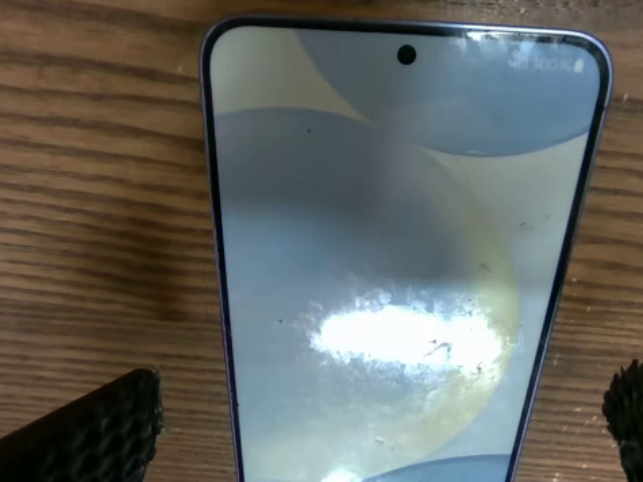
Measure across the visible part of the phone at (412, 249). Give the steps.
True size ~ 8.3 cm
Edges: (216, 249), (570, 249)
Apparent size = 570 - 216 = 354 px
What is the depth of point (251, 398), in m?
0.12
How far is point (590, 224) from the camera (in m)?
0.10
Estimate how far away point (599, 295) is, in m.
0.11
